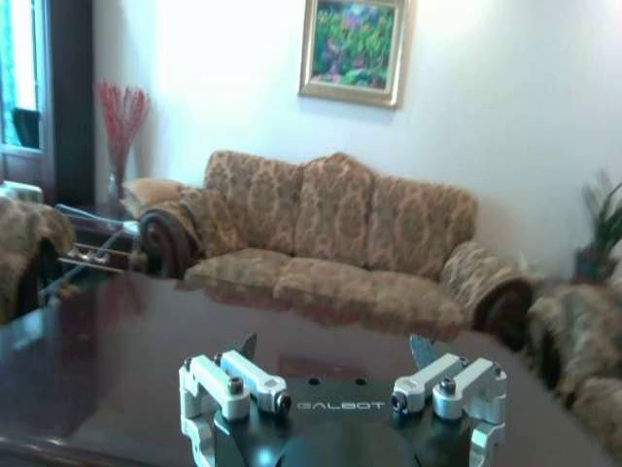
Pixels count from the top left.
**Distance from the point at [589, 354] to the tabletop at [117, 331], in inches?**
I get 73.5 inches.

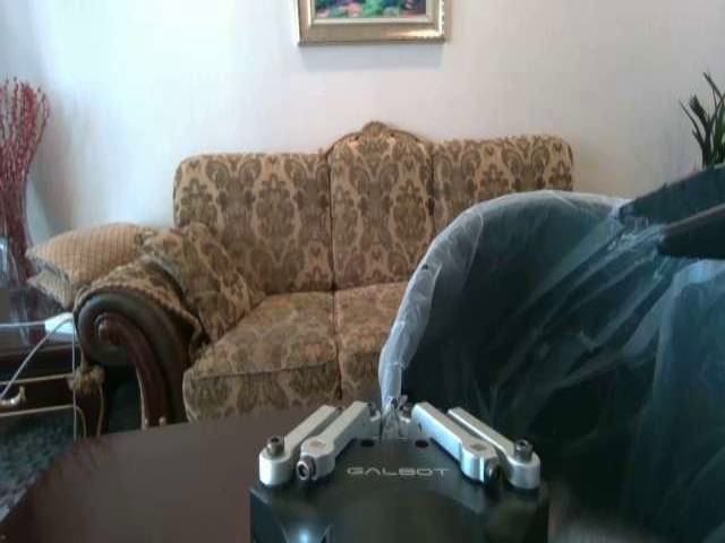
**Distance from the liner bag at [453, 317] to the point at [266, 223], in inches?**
I get 65.3 inches.

